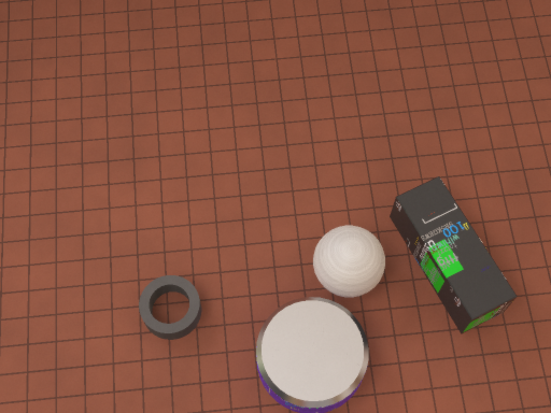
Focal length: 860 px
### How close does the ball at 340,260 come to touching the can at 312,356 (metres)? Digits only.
0.008

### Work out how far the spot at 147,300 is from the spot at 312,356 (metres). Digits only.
0.138

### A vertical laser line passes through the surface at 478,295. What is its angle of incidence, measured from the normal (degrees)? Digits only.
0

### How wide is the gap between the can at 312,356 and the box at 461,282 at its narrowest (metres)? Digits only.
0.074

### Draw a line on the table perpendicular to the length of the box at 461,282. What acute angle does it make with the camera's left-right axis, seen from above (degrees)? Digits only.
27

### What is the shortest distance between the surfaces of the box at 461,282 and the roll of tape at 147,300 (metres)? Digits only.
0.174

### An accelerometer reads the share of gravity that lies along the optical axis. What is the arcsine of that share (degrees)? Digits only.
66

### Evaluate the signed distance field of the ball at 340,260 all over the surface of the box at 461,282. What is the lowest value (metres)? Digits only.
0.028

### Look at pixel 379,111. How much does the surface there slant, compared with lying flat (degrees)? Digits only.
0

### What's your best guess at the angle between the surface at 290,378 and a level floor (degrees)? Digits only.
0

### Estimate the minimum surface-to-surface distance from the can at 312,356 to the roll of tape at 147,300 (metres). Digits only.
0.052

